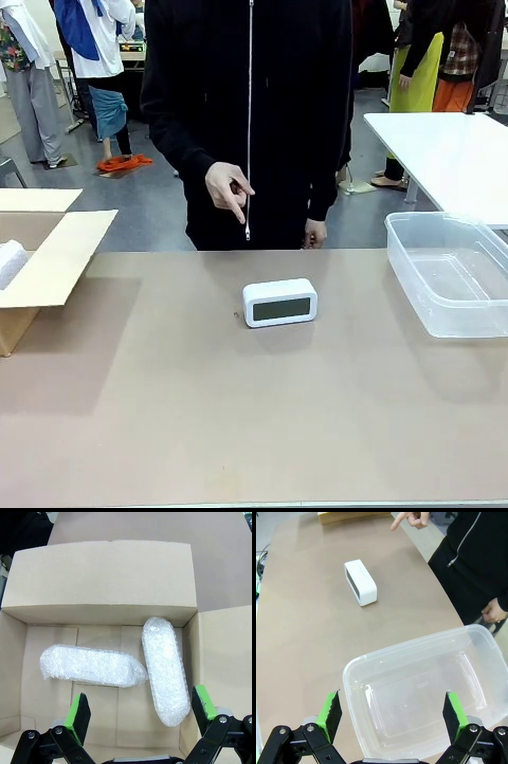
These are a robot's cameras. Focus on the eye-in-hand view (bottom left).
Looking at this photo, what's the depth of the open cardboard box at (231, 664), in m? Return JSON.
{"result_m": 0.238}
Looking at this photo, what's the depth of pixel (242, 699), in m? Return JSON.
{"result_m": 0.220}
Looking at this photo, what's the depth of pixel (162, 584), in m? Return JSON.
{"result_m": 0.283}
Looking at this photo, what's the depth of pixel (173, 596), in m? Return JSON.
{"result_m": 0.279}
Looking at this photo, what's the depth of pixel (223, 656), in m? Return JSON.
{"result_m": 0.248}
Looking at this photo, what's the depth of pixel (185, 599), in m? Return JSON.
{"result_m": 0.278}
